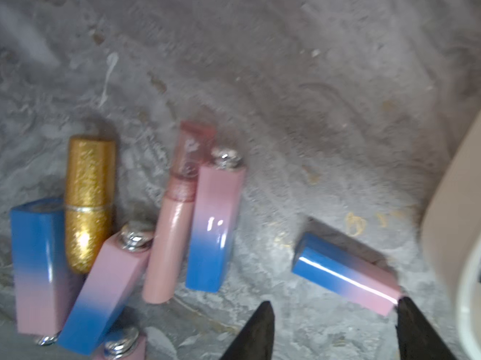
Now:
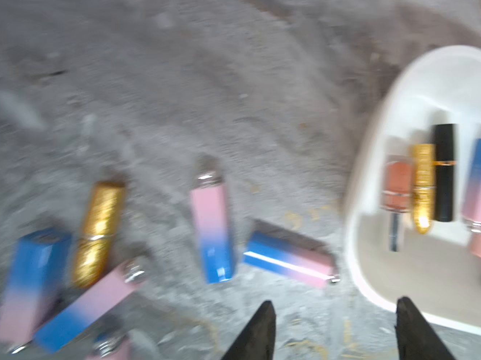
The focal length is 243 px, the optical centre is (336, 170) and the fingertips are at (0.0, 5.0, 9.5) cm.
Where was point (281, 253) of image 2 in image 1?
[336, 263]
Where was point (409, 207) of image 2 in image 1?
out of view
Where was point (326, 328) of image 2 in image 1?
[374, 354]
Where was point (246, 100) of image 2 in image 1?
[318, 59]
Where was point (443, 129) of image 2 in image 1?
out of view
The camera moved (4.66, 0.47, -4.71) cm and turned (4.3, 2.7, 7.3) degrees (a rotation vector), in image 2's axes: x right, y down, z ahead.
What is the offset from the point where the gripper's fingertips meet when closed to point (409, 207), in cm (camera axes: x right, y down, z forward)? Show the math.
Same point in image 1: out of view, so can't triangulate
Depth by eye ~ 20.9 cm
Right of the camera ~ 6.3 cm
Down from the camera ~ 2.9 cm
From the fingertips = (right, down, depth) - fingertips = (6.3, 2.9, 20.9) - (0.0, 5.0, 9.5) = (6.3, -2.1, 11.4) cm
If I closed now, would that point be between the fingertips? no
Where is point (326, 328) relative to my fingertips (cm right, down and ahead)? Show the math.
Same point in image 1: (374, 354)
Lens distortion: small
Without the rotation = (374, 354) rotated by (-4.3, -2.7, -7.3) degrees = (390, 376)
Shift in x = 390 - 326 = 64 px
Pixels from centre = 390 - 336 = 54 px
Depth = (focal length * move right - pixels from centre * move ahead) / shift = (243 * 4.66 - 54 * (-4.71)) / 64 = (1132.38 - (-254.34)) / 64 = 1386.72 / 64 = 21.7 cm
Right of the camera ~ -0.9 cm
Down from the camera ~ 13.2 cm
From the fingertips = (right, down, depth) - fingertips = (-0.9, 13.2, 21.7) - (0.0, 5.0, 9.5) = (-0.9, 8.2, 12.2) cm
If I closed now, would that point be between the fingertips? no
